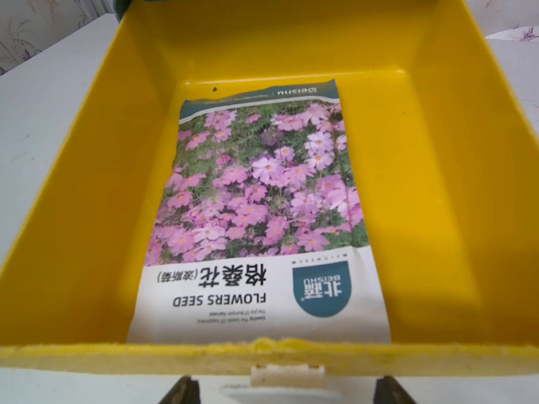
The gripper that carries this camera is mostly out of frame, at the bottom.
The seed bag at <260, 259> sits 2 in from the gripper's fingertips.
